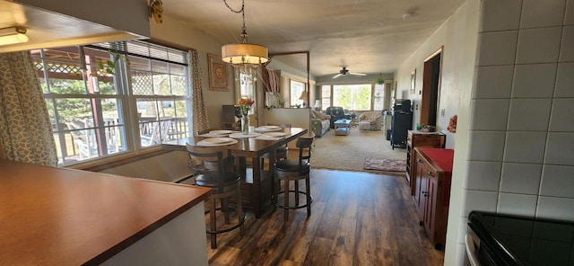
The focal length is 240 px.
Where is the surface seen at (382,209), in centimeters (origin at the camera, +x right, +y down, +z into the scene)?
(106, 85, 263)

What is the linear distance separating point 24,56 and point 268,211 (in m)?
2.50

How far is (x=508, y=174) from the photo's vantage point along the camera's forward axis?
91 cm

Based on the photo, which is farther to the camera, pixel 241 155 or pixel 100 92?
pixel 100 92

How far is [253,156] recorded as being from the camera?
2.02 meters

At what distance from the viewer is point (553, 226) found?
844mm

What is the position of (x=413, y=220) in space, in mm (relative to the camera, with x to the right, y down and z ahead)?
(1271, 882, 2391)

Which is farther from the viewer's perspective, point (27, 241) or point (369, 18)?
point (369, 18)

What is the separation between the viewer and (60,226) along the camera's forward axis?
2.35 ft

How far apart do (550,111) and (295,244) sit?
180 cm

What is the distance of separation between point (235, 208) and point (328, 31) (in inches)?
120

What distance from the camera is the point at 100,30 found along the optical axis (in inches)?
31.9

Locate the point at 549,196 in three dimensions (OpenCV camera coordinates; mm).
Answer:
(975, 235, 880)

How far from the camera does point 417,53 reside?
206 inches

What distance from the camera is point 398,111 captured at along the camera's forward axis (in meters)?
5.50

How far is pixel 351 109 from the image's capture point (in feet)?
36.0

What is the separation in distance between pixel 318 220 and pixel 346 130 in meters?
5.71

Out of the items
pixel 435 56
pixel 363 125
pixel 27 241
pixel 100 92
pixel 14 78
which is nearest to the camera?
pixel 27 241

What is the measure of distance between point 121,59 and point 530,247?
11.6 ft

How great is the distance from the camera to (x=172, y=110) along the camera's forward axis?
3520 mm

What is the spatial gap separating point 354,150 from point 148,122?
417 centimetres

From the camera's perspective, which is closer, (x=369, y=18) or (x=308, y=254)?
(x=308, y=254)

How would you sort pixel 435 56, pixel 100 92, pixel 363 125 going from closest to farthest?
pixel 100 92
pixel 435 56
pixel 363 125
